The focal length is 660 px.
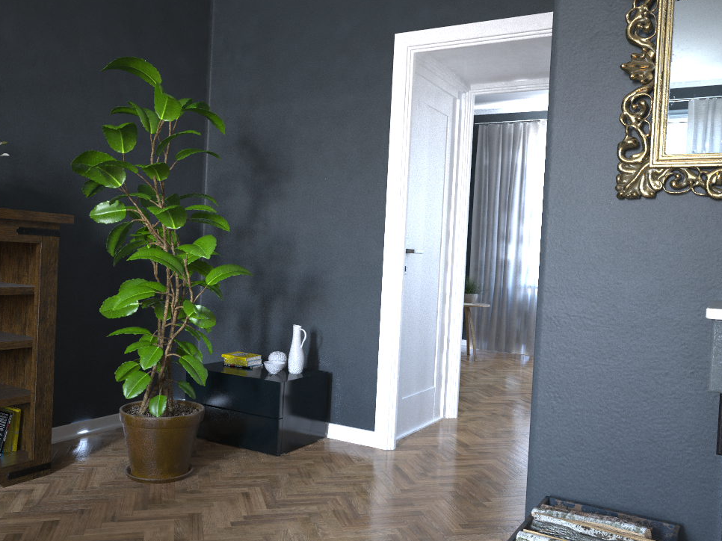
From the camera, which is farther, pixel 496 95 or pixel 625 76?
pixel 496 95

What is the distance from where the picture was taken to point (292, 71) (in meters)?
4.01

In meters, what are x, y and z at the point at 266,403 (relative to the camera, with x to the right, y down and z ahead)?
(-0.49, 0.69, 3.42)

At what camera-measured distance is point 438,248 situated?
4.27 meters

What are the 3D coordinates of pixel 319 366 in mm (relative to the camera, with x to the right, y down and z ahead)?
(-244, 565, 3891)

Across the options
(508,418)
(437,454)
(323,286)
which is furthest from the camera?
(508,418)

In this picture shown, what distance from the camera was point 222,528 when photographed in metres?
2.48

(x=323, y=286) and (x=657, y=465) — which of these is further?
(x=323, y=286)

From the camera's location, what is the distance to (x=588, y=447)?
205cm

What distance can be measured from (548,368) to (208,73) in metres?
3.16

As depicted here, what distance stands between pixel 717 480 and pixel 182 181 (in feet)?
11.0

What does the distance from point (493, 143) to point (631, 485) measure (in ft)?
21.4

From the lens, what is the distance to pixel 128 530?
7.93 feet

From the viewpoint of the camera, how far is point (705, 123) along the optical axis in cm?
188

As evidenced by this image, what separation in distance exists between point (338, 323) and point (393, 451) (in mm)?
780

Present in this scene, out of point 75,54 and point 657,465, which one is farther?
point 75,54

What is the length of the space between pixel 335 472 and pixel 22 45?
256 cm

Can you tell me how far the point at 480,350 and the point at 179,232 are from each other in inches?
194

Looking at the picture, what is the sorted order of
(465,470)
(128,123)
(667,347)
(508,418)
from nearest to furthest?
(667,347) → (128,123) → (465,470) → (508,418)

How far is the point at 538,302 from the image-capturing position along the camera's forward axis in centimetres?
213

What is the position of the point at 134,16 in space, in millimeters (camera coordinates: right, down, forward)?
(-1287, -1449, 3782)

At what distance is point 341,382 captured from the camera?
3.81 meters

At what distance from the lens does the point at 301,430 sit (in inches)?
141
